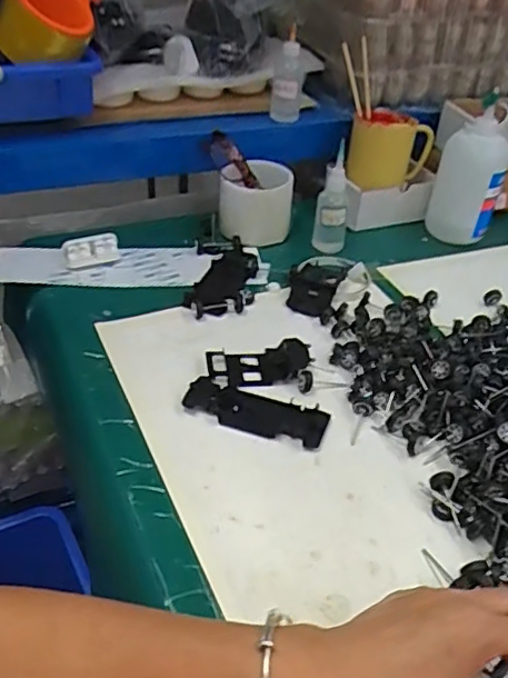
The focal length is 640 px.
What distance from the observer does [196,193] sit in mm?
1244

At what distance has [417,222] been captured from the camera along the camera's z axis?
0.855 metres

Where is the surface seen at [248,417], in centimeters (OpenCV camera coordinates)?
(-0.5, 6.9, 55.7)

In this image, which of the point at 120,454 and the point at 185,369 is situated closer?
the point at 120,454

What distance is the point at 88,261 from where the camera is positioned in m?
0.737

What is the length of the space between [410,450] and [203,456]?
172mm

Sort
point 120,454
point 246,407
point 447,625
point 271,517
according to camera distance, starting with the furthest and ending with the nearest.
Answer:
point 246,407
point 120,454
point 271,517
point 447,625

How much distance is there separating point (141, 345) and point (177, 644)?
1.160ft

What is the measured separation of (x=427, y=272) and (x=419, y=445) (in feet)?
1.007

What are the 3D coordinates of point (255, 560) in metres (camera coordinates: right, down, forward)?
(0.001, 0.157, 0.442)

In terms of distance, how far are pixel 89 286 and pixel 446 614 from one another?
20.66 inches

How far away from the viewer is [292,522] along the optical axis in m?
0.466

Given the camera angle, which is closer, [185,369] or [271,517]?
[271,517]

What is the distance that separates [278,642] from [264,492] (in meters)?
0.165

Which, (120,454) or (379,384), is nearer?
(120,454)

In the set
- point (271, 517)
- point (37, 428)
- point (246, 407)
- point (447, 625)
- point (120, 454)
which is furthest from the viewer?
point (37, 428)

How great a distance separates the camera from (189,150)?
0.802 metres

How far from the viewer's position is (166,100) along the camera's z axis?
0.829m

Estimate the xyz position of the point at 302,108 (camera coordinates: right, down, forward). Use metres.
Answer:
(0.063, -0.293, 0.855)

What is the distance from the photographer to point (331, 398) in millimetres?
576

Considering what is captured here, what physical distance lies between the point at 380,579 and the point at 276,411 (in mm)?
176

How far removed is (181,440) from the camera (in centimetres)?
53.1

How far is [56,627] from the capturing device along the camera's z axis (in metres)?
0.313
